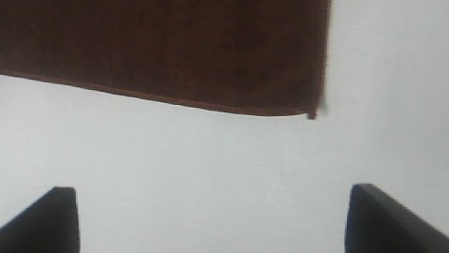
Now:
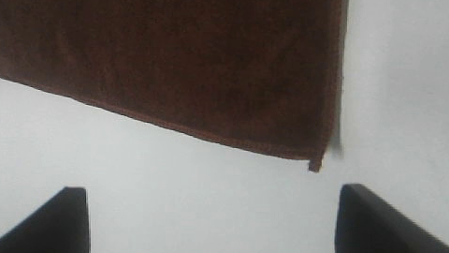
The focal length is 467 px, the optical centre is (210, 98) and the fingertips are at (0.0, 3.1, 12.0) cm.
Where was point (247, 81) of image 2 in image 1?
[252, 61]
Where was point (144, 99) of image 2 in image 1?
[153, 82]
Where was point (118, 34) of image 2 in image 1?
[131, 29]
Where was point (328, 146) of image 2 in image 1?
[319, 104]
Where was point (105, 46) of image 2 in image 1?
[115, 39]
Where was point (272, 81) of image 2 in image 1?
[274, 60]
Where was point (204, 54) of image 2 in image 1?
[215, 43]
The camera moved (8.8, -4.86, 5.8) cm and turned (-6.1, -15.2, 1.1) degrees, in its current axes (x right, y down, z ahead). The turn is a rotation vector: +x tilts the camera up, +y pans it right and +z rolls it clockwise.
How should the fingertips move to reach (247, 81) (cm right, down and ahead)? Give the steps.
Same point in image 1: (252, 61)
Lens distortion: small
Corrected for the turn = (252, 61) rotated by (6.1, 15.2, -1.1) degrees = (384, 4)
Disparity in x = 384 - 247 = 137 px
Pixels from centre = 384 - 210 = 174 px
Depth = (focal length × move right - pixels from centre × move ahead) / disparity = (467 × 8.8 - 174 × 5.8) / 137 = (4109.6 - 1009.2) / 137 = 3100.4 / 137 = 22.6 cm
Right of the camera = (x - centre x) × depth / focal length = (247 - 210) × 22.6 / 467 = 1.8 cm
Down from the camera = (y - centre y) × depth / focal length = (81 - 98) × 22.6 / 467 = -0.8 cm
Offset = (right, down, depth) - fingertips = (1.8, -0.8, 22.6) - (0.0, 3.1, 12.0) = (1.8, -3.9, 10.6) cm
Would closing now pinch that exact spot? no
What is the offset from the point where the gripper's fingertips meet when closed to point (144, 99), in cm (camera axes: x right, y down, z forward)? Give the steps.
Same point in image 1: (153, 82)
Lens distortion: small
Corrected for the turn = (153, 82) rotated by (6.1, 15.2, -1.1) degrees = (277, 31)
Disparity in x = 277 - 144 = 133 px
Pixels from centre = 277 - 210 = 67 px
Depth = (focal length × move right - pixels from centre × move ahead) / disparity = (467 × 8.8 - 67 × 5.8) / 133 = (4109.6 - 388.6) / 133 = 3721 / 133 = 28.0 cm
Right of the camera = (x - centre x) × depth / focal length = (144 - 210) × 28.0 / 467 = -4.0 cm
Down from the camera = (y - centre y) × depth / focal length = (99 - 98) × 28.0 / 467 = 0.1 cm
Offset = (right, down, depth) - fingertips = (-4.0, 0.1, 28.0) - (0.0, 3.1, 12.0) = (-4.0, -3.0, 16.0) cm
Would closing now pinch that exact spot? no
